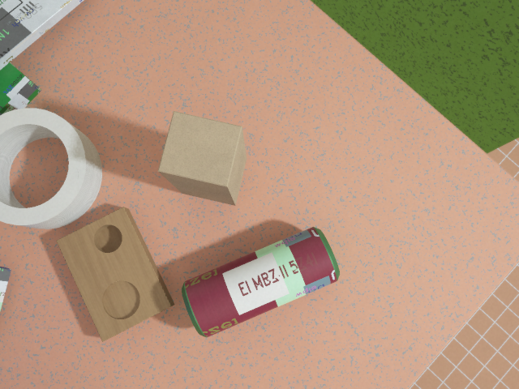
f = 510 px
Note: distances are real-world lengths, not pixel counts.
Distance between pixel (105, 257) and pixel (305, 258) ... 0.183 meters
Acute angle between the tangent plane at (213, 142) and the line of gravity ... 90 degrees
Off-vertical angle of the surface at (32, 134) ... 0 degrees
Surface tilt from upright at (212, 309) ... 78 degrees
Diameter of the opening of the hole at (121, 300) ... 0.034 meters
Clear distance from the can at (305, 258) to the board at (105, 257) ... 0.016 meters
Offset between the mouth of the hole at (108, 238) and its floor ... 0.013 meters
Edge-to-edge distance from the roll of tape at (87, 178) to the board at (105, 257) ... 0.013 meters
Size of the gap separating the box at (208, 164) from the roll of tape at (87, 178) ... 0.080 meters
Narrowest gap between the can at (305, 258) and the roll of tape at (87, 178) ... 0.120 meters
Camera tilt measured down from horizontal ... 82 degrees
